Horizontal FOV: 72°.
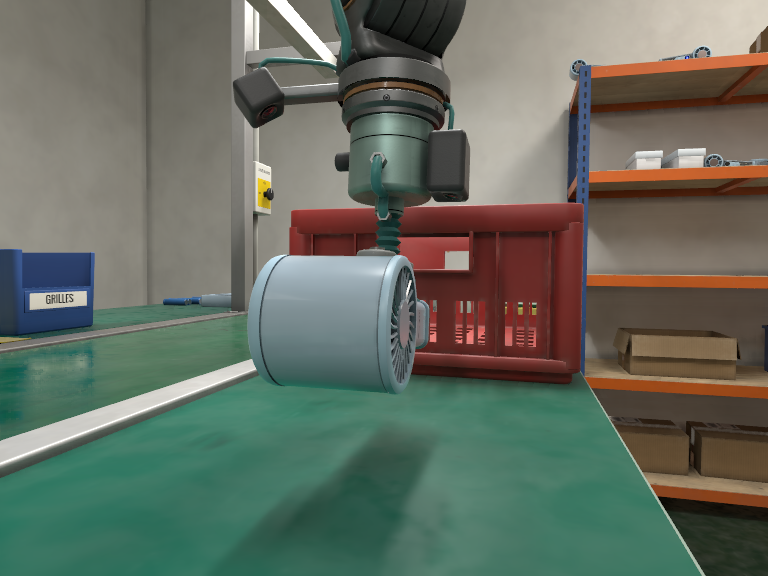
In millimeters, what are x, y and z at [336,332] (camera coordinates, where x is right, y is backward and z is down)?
(-19, -213, 18)

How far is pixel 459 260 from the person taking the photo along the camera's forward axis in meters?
2.50

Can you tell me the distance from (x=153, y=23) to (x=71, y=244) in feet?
4.35

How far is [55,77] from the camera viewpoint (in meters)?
2.34

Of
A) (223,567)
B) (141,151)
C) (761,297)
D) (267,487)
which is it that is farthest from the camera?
(141,151)

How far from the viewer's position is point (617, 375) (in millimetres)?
1961

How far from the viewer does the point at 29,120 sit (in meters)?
2.22

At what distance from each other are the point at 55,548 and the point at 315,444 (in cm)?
14.7

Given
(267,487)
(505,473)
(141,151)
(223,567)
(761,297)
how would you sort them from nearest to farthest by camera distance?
(223,567), (267,487), (505,473), (761,297), (141,151)

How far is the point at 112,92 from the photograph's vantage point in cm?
266.1

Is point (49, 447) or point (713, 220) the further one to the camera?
point (713, 220)

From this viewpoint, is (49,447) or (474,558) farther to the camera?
(49,447)

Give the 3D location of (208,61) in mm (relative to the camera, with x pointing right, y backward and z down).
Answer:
(-928, -2796, -1198)

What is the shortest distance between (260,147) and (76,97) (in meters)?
0.85

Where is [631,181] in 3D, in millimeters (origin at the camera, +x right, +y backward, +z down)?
(971, -2073, -418)

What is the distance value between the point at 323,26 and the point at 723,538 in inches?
106.13

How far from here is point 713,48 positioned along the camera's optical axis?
220.9 cm

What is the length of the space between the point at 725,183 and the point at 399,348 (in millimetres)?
2341

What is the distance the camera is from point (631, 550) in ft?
0.67

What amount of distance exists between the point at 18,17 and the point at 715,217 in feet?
9.85

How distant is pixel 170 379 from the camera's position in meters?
0.50

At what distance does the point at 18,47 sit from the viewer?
2162 mm

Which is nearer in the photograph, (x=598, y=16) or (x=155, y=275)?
(x=598, y=16)
